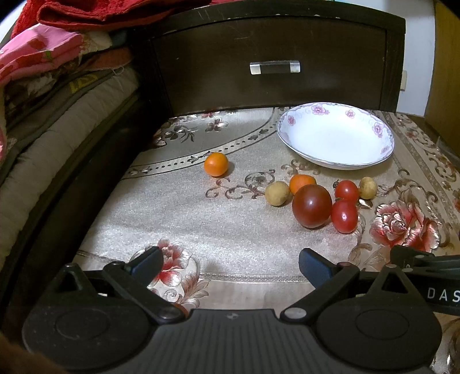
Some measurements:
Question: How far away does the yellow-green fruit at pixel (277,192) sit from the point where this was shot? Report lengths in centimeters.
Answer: 22.7 centimeters

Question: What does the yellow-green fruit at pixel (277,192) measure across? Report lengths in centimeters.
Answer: 2.9 centimeters

